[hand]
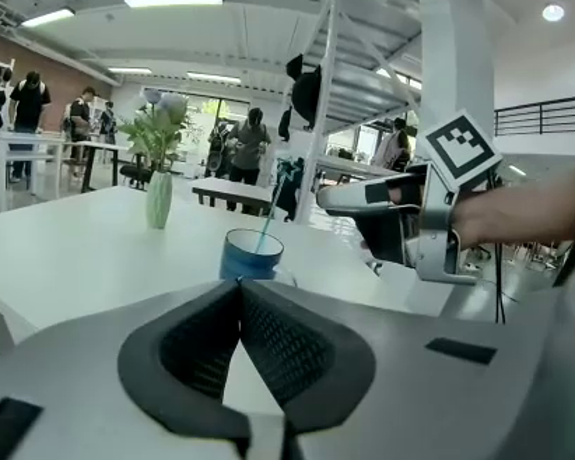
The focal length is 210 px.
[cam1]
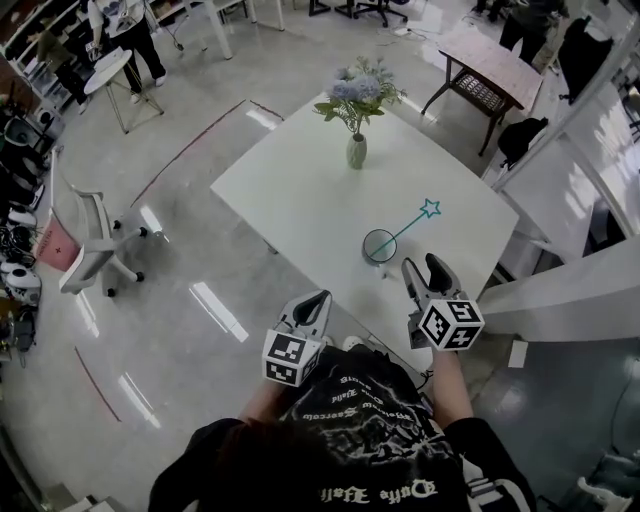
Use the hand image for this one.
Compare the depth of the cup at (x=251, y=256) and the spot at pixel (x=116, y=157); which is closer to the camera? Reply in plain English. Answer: The cup at (x=251, y=256) is closer to the camera.
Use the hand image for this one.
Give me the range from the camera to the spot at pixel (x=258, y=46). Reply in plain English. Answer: Depth: 120.9 inches.
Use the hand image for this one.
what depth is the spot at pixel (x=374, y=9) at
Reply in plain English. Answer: Looks like 31.8 inches.
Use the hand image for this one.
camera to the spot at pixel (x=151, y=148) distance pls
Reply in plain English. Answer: Somewhere near 14.5 inches.
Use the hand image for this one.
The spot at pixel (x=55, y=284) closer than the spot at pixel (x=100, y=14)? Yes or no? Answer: yes
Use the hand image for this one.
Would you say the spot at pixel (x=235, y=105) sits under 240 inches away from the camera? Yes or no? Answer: yes
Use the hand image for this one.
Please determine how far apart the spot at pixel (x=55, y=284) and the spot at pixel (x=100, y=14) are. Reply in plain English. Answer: Straight line: 185.9 inches.
